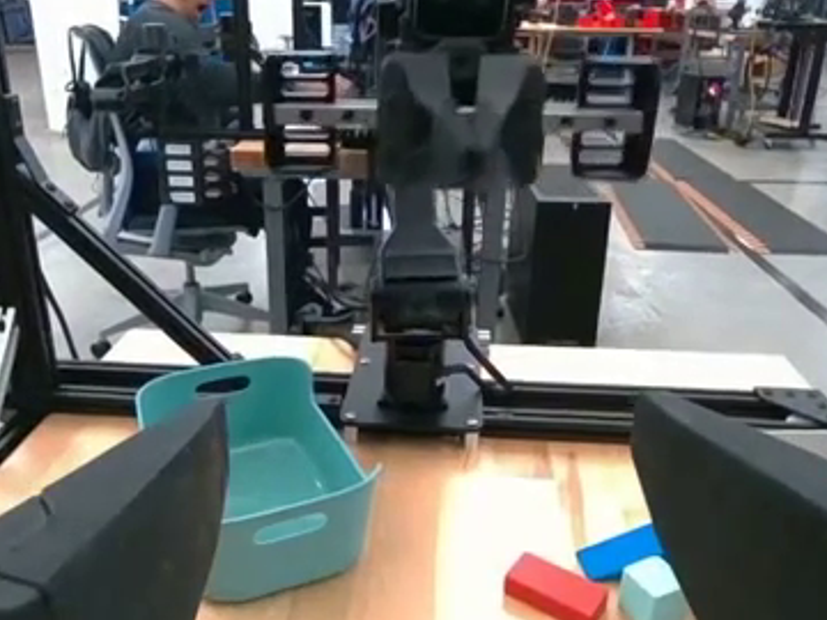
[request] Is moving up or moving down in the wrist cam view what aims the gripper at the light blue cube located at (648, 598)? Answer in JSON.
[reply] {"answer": "down"}
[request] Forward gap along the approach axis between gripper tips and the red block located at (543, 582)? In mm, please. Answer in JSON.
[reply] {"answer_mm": 293}
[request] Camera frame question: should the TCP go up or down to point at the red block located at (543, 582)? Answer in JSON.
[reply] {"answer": "down"}
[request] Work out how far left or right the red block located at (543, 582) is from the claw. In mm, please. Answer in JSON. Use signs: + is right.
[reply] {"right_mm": 100}
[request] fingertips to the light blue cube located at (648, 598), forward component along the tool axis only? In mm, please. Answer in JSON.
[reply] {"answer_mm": 267}
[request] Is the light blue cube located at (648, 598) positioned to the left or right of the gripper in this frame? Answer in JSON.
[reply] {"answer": "right"}
